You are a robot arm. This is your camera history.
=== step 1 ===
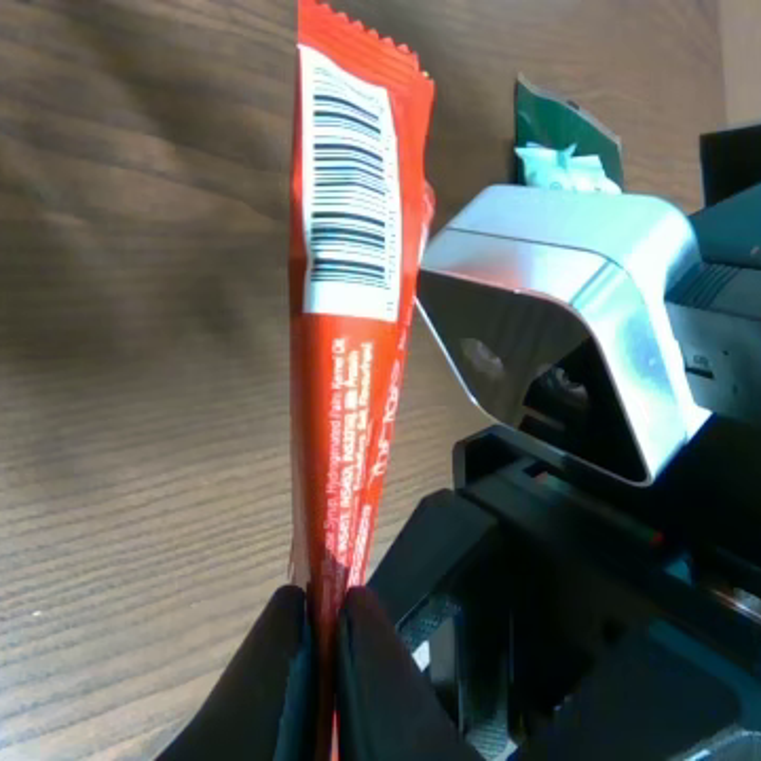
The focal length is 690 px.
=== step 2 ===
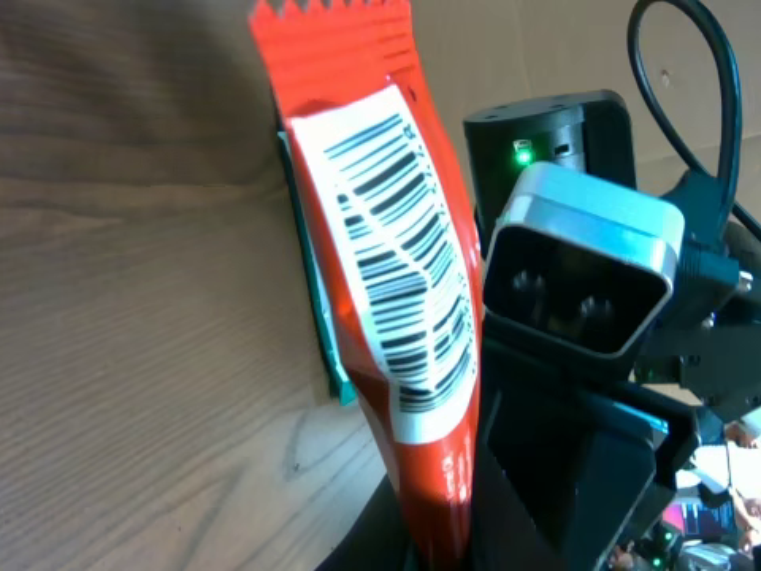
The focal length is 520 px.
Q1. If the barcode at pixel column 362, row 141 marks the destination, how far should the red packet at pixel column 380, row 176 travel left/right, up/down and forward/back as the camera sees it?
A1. left: 0.2 cm, then up: 0.3 cm, then back: 0.1 cm

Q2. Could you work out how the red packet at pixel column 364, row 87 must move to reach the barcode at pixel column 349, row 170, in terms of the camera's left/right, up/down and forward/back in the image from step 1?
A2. left: 0.2 cm, then down: 1.1 cm, then back: 0.2 cm

